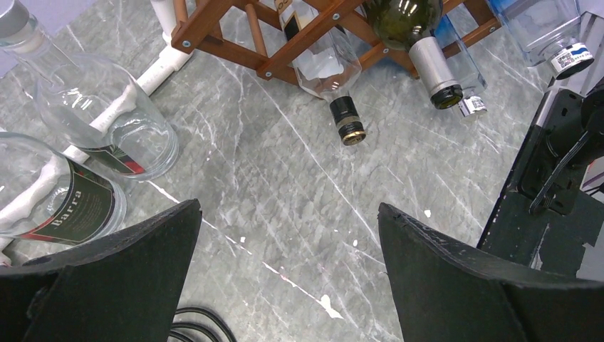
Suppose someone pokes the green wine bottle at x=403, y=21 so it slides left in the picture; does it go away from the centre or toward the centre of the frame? Toward the centre
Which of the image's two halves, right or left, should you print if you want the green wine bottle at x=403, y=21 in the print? Right
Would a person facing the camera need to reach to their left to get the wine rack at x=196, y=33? No
